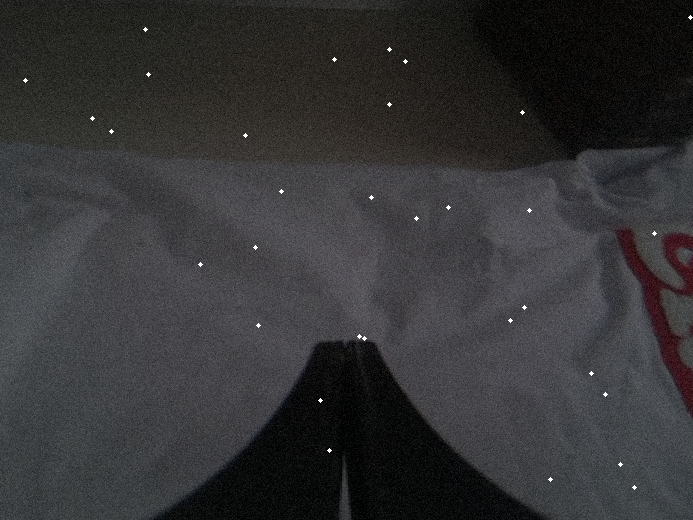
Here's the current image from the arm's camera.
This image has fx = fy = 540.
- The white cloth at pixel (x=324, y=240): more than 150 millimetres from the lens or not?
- yes
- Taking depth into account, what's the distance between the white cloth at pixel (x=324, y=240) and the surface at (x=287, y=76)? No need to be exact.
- 189 millimetres
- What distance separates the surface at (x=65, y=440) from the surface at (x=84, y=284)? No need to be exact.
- 83 millimetres
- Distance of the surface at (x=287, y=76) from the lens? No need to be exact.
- 454 millimetres
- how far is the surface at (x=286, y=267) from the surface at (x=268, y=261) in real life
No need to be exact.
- 12 millimetres
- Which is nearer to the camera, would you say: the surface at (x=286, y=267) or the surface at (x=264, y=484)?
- the surface at (x=264, y=484)
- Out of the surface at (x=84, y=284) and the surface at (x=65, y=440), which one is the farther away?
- the surface at (x=84, y=284)
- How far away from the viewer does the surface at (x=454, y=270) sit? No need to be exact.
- 339 millimetres
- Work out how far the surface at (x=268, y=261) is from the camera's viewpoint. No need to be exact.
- 321 millimetres
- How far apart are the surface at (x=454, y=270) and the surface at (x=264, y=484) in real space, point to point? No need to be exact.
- 283 millimetres
